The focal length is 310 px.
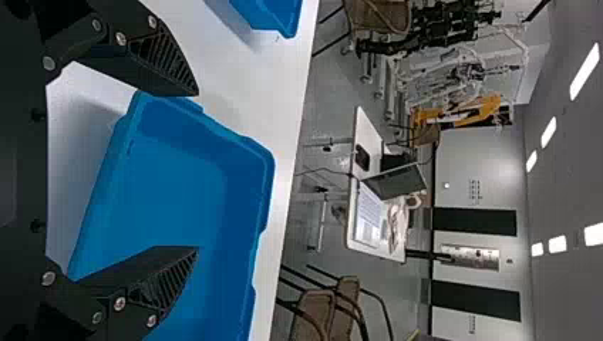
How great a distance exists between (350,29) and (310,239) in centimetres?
155.7

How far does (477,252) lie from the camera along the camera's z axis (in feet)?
23.143

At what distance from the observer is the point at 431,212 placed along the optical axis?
7.450 meters

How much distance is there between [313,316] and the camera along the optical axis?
153.4 centimetres

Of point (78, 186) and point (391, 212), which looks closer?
point (78, 186)

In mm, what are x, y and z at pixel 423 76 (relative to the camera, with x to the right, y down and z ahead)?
(1935, -1541, 5072)

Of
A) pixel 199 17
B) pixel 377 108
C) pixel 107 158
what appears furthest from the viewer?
pixel 377 108

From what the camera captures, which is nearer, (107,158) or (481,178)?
(107,158)

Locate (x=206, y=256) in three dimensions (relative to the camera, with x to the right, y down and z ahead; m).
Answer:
(-0.144, 0.128, 0.449)

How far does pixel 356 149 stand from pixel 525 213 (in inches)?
282.83

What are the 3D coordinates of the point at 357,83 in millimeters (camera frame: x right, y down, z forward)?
(582, -968, 3460)

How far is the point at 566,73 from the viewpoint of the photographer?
4859 mm

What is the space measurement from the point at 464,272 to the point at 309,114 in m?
6.598

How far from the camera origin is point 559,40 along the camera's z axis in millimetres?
5097

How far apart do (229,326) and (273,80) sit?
0.442m

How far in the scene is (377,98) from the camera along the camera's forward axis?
13.649 ft

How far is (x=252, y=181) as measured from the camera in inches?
18.74

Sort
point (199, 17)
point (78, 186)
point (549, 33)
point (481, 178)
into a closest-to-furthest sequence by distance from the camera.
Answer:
point (78, 186) → point (199, 17) → point (549, 33) → point (481, 178)

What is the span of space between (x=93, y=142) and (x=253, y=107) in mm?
283

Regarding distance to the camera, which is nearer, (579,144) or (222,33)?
(222,33)

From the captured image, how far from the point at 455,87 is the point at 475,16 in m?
1.893

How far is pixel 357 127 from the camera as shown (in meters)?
1.287

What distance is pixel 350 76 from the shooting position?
10.657ft
